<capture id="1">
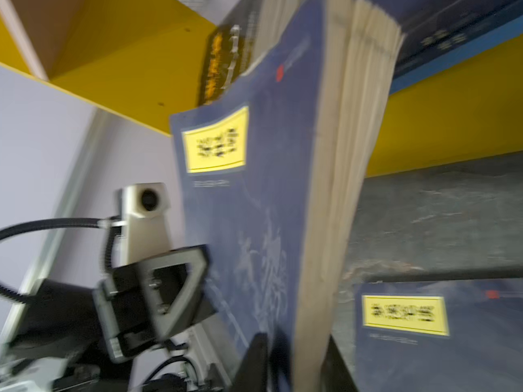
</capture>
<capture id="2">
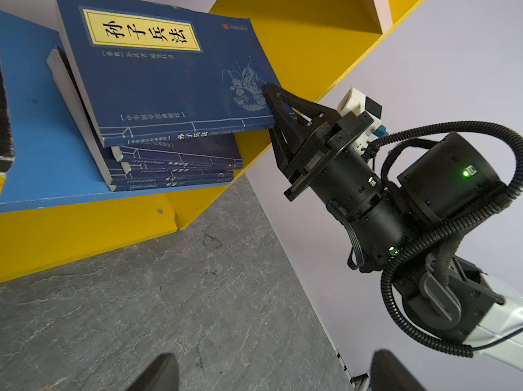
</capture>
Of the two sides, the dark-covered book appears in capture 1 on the right.
